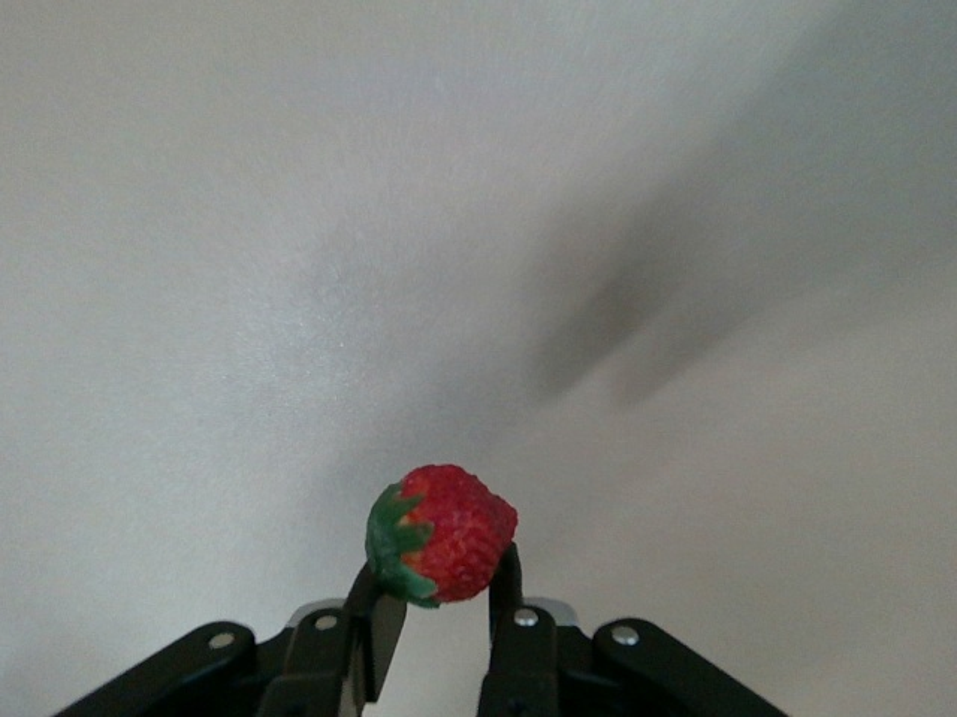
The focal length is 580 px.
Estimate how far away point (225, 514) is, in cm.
27.6
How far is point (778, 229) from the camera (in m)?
0.194
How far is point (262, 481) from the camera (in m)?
0.265
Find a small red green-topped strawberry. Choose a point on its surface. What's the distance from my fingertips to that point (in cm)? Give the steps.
Where the fingertips would meet: pixel (444, 571), depth ~ 16.4 cm
Small red green-topped strawberry: pixel (440, 531), depth ~ 12.5 cm
Forward = object depth - fingertip depth = 12.5 - 16.4 = -3.9 cm
Right of the fingertips ~ 0.2 cm
Down from the fingertips ~ -2.3 cm
Distance = sqrt(forward**2 + right**2 + down**2) = sqrt((-3.9)**2 + 0.2**2 + (-2.3)**2) = 4.5 cm
